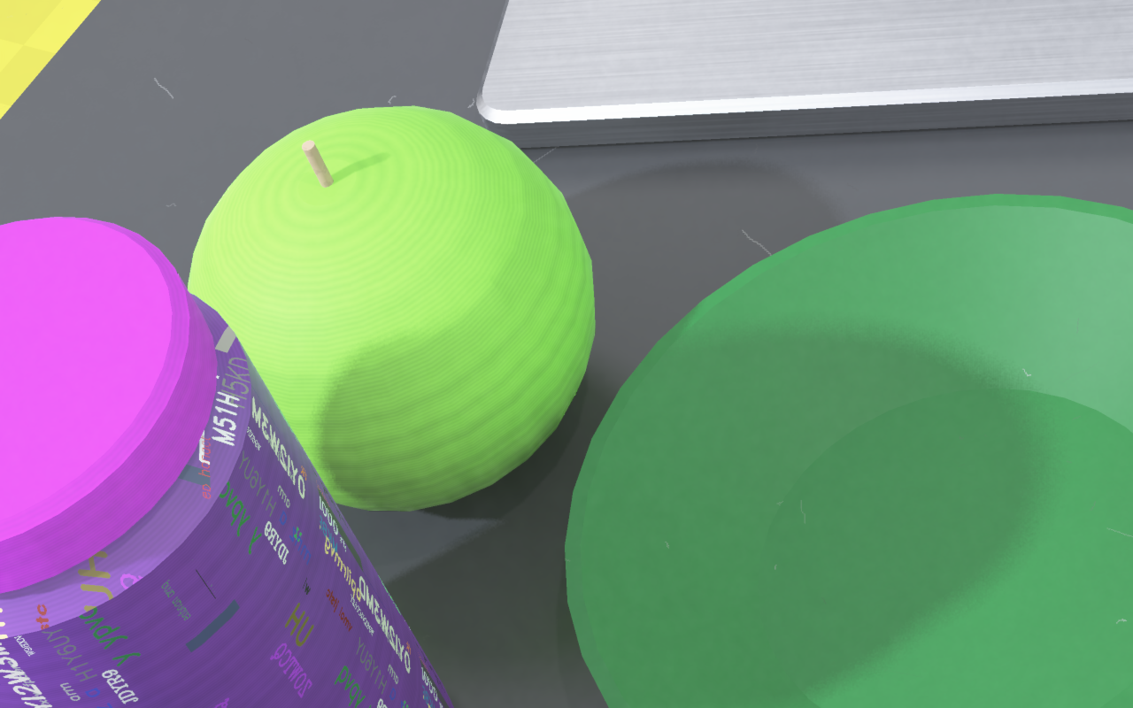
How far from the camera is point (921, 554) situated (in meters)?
0.48

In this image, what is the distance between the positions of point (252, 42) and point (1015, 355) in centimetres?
22.6

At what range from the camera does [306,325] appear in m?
0.47

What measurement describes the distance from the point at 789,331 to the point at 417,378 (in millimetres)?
78

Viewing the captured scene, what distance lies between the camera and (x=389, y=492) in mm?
491

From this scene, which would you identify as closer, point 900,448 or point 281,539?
point 281,539

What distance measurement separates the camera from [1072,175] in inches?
20.93

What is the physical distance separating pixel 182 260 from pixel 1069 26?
0.670 ft

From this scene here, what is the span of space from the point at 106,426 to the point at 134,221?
0.23m

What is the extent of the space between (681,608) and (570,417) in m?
0.07

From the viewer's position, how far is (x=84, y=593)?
1.254 ft

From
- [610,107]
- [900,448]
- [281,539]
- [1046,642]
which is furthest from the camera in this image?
[610,107]

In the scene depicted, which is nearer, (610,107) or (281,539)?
(281,539)

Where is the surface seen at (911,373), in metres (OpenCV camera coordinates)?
(0.067, 0.004, 0.502)

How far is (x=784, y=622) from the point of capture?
1.566 ft

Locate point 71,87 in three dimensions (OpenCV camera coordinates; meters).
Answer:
(-0.123, -0.066, 0.642)

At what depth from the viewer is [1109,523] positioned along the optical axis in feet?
1.55

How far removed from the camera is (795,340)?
19.85 inches

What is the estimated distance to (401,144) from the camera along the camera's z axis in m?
0.49

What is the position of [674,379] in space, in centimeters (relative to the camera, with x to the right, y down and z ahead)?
(2.1, 0.5, 49.8)

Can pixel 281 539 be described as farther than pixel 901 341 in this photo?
No

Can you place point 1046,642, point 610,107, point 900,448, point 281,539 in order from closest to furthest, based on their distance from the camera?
point 281,539, point 1046,642, point 900,448, point 610,107

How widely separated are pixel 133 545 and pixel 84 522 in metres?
0.01
